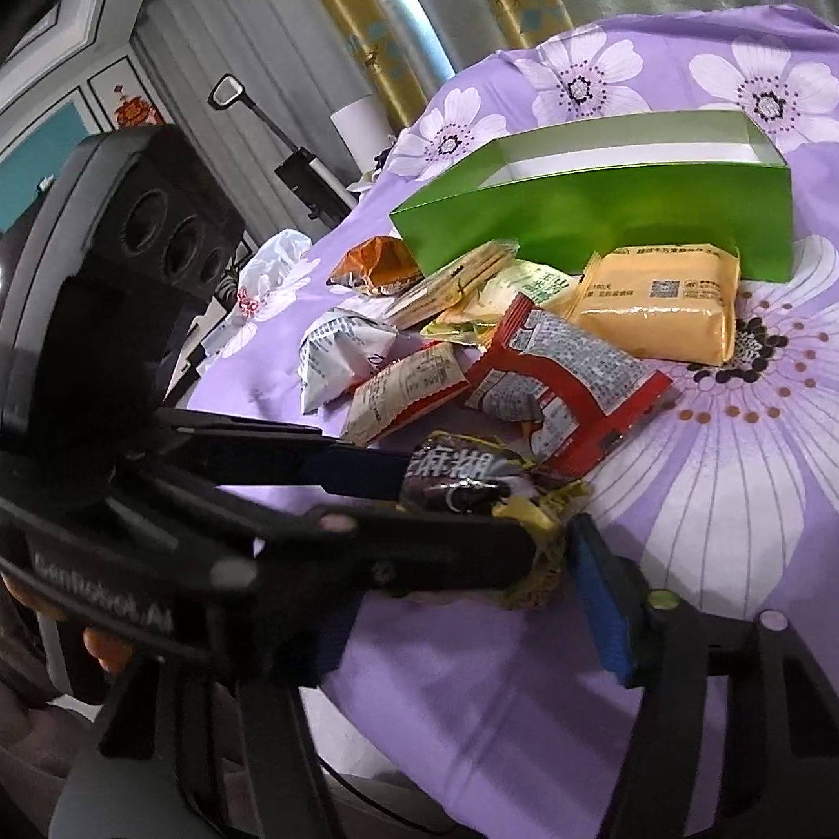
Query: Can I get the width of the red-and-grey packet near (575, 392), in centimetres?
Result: Around 5.0cm, I'd say.
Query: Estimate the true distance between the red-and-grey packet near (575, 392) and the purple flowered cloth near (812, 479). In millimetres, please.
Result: Around 97mm, point to point.
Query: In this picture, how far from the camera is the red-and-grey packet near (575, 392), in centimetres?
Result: 14.3cm, roughly.
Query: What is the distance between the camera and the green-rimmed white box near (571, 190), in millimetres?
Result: Roughly 190mm.
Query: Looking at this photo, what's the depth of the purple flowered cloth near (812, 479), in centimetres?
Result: The depth is 10.1cm.
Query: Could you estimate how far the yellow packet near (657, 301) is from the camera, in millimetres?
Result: Roughly 153mm from the viewpoint.
